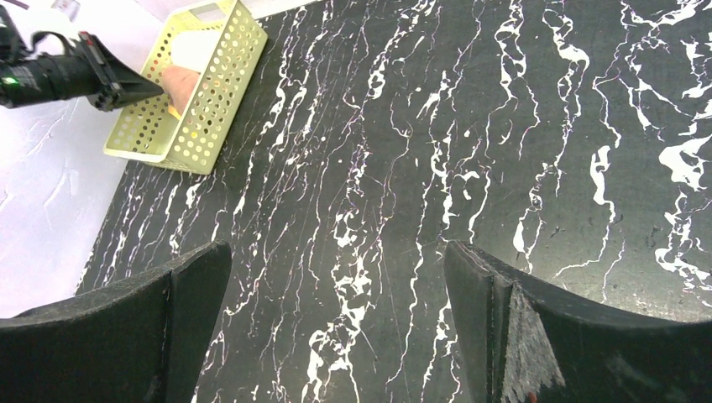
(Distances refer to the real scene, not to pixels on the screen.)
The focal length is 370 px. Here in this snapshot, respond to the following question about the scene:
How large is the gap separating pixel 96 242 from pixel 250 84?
1.424 ft

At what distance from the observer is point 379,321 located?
35.6cm

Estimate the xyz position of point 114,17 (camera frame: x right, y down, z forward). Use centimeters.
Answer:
(-49.1, -38.2, 73.1)

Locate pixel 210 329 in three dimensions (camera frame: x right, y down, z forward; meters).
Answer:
(-0.051, 0.044, 0.127)

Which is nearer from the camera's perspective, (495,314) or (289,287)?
(495,314)

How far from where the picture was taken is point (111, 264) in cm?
64.3

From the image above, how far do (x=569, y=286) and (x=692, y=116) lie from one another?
6.45 inches

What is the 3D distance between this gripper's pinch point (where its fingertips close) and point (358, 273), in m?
0.243

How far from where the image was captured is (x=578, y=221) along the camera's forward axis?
0.298 m

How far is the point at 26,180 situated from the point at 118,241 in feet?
0.614

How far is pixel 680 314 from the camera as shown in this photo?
0.248 meters

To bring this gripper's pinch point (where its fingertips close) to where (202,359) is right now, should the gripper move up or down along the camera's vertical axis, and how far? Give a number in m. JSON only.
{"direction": "down", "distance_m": 0.035}

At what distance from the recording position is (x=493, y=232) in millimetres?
330

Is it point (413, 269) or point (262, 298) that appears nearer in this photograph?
point (413, 269)

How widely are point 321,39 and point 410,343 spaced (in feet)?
1.481

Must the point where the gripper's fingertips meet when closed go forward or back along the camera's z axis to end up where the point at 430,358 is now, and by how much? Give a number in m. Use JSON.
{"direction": "forward", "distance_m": 0.172}

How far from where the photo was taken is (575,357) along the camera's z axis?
65mm

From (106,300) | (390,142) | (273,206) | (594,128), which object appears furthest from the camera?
(273,206)

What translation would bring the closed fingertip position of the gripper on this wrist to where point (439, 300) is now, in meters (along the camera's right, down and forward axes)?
(0.084, 0.071, 0.185)

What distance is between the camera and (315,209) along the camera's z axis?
445 millimetres

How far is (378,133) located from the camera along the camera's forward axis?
0.436m

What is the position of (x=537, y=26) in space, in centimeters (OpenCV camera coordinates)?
(18.9, -18.6, 37.6)

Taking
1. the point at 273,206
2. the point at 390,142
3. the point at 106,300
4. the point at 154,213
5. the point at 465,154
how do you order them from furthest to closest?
the point at 154,213
the point at 273,206
the point at 390,142
the point at 465,154
the point at 106,300

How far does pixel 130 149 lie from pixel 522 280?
2.359 feet

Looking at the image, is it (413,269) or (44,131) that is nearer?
(413,269)

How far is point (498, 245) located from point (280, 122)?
0.356 m

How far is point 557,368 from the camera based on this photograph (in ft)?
0.231
